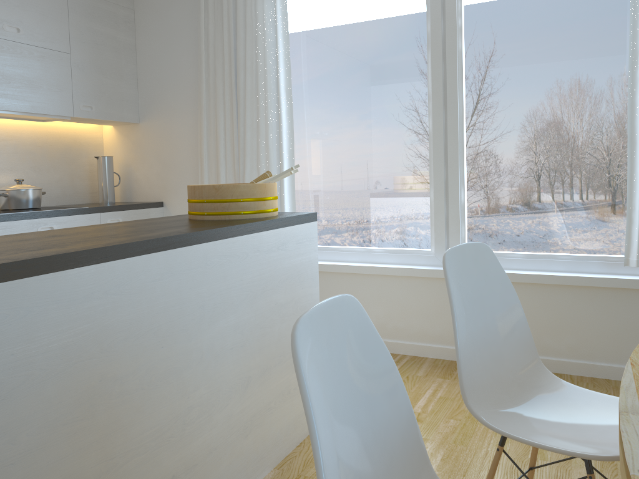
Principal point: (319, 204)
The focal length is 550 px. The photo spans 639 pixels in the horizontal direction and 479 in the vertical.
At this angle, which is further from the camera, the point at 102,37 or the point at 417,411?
the point at 102,37

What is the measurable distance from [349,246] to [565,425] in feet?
7.37

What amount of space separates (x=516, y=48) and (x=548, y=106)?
1.21 ft

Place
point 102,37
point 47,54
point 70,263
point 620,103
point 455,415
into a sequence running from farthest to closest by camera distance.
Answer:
point 102,37 > point 47,54 > point 620,103 > point 455,415 > point 70,263

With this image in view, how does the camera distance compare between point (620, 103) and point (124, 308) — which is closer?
point (124, 308)

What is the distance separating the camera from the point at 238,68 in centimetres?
369

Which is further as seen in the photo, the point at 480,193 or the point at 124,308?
the point at 480,193

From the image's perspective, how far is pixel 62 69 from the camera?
11.8 ft

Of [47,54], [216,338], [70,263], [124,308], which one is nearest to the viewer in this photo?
[70,263]

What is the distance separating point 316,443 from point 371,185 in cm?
282

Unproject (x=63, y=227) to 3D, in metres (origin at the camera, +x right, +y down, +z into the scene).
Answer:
(-1.56, 0.14, 3.37)

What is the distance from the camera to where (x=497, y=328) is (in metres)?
1.64

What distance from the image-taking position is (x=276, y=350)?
2.13 metres

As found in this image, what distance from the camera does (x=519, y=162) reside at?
10.2ft

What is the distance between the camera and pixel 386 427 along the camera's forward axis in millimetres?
1007

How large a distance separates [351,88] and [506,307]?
85.7 inches

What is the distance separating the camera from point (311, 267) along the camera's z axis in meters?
2.40

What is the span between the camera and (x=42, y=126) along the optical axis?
3.91 m

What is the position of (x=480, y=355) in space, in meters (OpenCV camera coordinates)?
(0.45, 0.42, 1.55)

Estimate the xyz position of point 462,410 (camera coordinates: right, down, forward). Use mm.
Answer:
(663, 958, 2568)

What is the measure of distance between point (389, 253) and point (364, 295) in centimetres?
31

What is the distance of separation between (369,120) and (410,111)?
0.27 metres

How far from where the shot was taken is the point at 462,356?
1.45 metres
